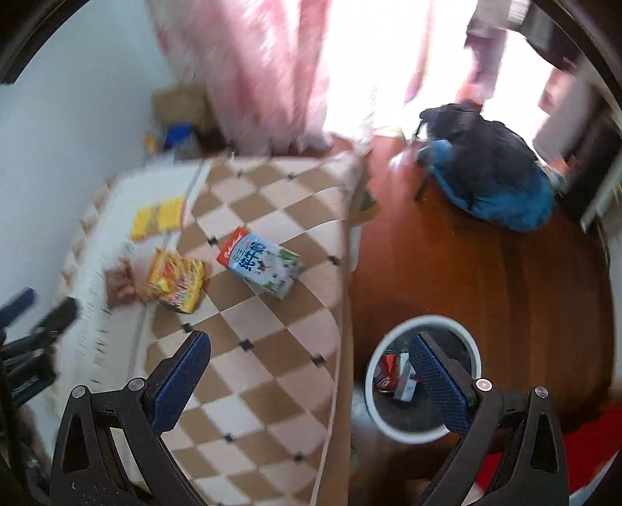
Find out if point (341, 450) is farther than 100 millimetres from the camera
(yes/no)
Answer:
yes
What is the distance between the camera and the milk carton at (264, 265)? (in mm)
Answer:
254 millimetres
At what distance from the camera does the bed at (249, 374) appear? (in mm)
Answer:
244 millimetres
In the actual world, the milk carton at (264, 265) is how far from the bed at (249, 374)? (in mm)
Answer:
125 millimetres
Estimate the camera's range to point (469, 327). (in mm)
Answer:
649 millimetres
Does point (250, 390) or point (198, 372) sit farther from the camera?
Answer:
point (250, 390)
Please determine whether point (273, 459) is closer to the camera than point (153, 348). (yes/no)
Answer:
yes
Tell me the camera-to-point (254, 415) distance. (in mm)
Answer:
226 millimetres
